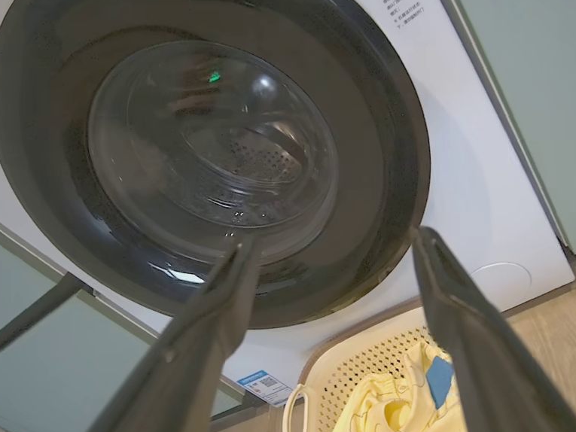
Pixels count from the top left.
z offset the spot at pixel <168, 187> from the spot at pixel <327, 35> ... 18 cm
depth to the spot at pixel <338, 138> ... 38 cm
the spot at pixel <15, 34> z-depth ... 36 cm
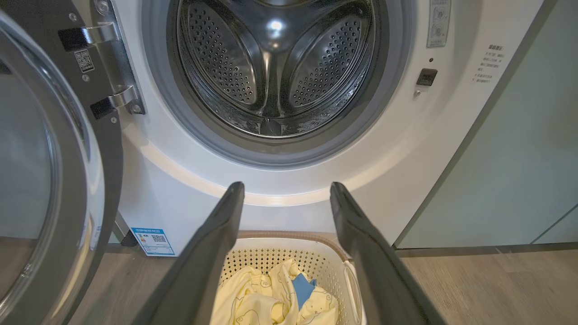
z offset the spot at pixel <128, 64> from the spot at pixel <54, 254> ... 8 cm
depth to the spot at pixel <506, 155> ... 36 cm
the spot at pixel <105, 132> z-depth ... 26 cm
